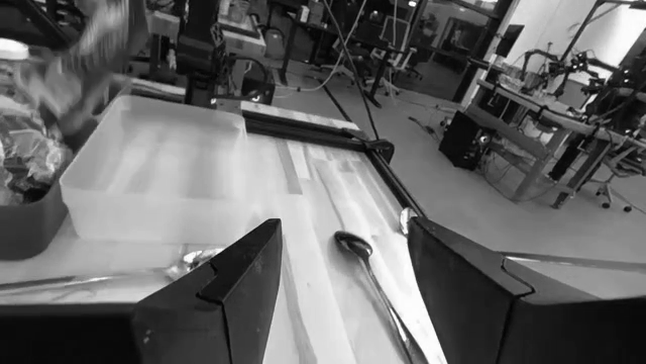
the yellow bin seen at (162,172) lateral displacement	Left 0.24 metres.
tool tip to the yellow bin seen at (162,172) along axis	0.35 metres.
